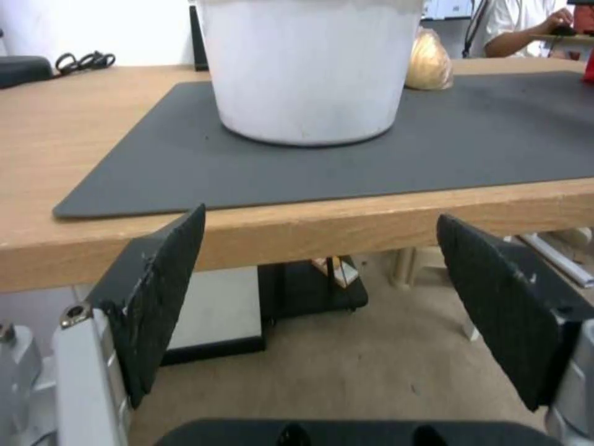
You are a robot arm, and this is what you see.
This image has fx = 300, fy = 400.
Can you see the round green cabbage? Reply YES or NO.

NO

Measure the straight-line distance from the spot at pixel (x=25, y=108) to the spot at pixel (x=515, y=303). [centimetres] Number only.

55.9

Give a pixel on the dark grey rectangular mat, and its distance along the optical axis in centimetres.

(x=434, y=135), 31.8 cm

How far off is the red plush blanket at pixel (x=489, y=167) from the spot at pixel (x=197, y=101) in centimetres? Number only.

not in frame

